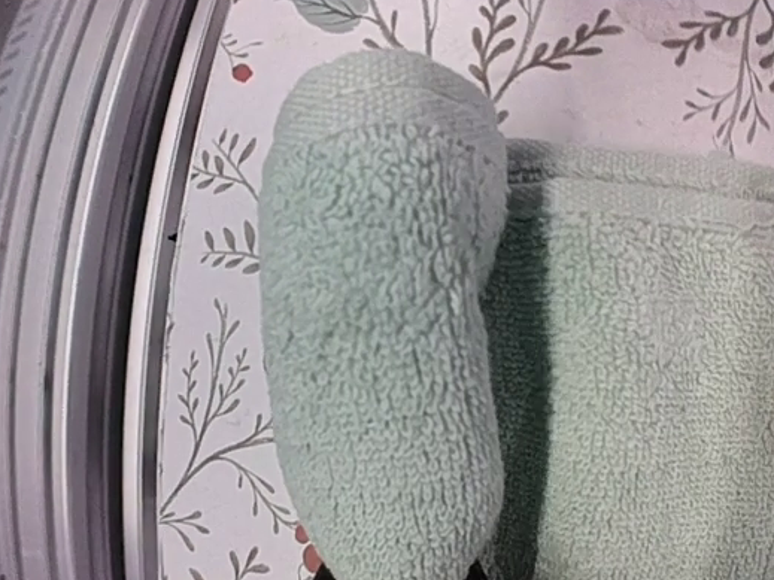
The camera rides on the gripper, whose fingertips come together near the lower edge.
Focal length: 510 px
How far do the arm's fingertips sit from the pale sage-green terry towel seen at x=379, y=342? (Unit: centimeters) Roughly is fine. 5
